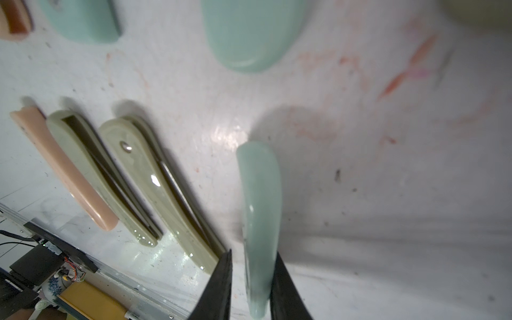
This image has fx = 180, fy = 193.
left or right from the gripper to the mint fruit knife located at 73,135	Left.
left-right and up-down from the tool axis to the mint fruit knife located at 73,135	9 cm to the left; 6 cm up.
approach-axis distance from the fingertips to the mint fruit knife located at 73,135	2 cm.
